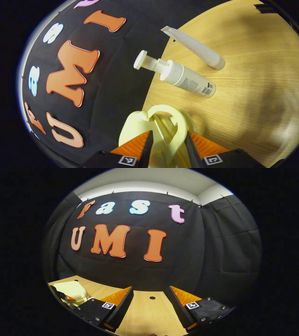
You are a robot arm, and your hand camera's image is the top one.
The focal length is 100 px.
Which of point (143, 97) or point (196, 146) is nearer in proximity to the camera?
point (196, 146)

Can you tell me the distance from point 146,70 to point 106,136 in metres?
0.624

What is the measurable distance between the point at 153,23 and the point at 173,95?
2.115 feet

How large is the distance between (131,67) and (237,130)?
2.113 feet

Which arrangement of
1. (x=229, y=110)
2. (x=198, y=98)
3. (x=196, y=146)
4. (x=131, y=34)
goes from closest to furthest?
(x=196, y=146) → (x=229, y=110) → (x=198, y=98) → (x=131, y=34)

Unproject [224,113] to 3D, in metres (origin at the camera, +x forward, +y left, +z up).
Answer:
(0.170, -0.165, -0.074)

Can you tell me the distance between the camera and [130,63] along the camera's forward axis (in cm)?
64.2

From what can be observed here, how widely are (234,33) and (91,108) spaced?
0.813m

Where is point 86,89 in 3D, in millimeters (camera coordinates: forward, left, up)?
(538, 395, -36)

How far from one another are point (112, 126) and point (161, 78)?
24.79 inches

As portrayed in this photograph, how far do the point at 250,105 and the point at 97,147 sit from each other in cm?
91.7

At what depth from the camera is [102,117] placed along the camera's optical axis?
1.933 ft

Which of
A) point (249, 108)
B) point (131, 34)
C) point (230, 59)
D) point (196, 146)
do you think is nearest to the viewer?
point (196, 146)

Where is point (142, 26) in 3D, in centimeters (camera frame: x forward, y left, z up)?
(62.7, 7.3, 48.5)

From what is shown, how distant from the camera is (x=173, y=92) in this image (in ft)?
1.334

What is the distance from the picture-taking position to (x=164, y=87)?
0.502 meters

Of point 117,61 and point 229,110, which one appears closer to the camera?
point 229,110

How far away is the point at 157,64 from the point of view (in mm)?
168

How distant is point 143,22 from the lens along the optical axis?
0.623 meters

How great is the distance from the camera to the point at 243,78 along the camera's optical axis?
0.148 meters

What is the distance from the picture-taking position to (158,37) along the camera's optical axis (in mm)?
692

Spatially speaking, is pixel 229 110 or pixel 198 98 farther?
pixel 198 98

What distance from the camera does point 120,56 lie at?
0.607 metres
